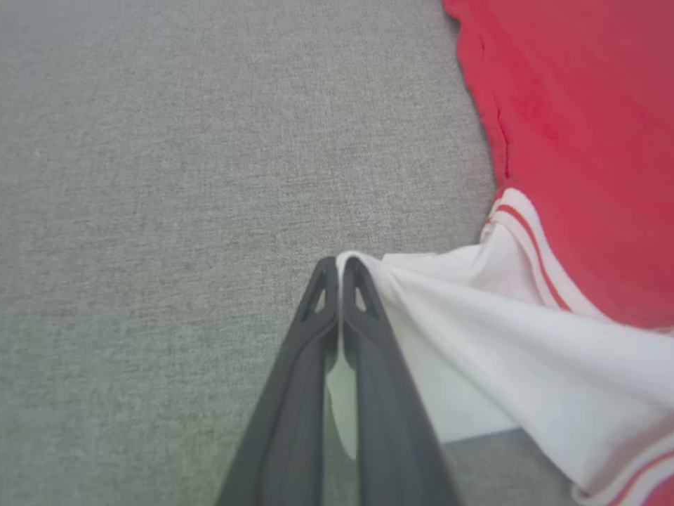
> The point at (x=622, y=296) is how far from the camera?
I'd estimate 0.123m.
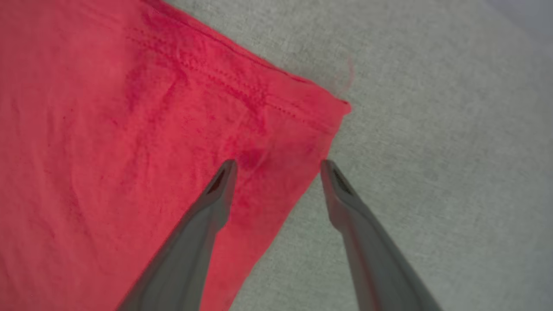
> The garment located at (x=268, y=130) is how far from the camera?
I'd estimate 0.111m.
